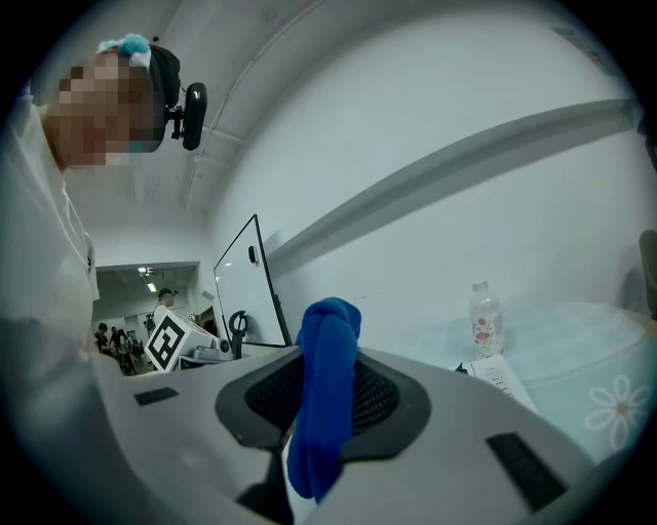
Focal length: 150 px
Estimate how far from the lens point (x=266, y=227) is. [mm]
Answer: Approx. 1158 mm.
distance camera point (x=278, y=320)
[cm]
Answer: Approx. 85.8 cm.
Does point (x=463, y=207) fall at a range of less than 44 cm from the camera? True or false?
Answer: False.
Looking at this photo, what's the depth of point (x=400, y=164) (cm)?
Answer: Approx. 57.3 cm.
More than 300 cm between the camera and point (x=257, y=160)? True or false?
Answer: False.
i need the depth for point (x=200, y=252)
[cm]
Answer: Approx. 213.8 cm.
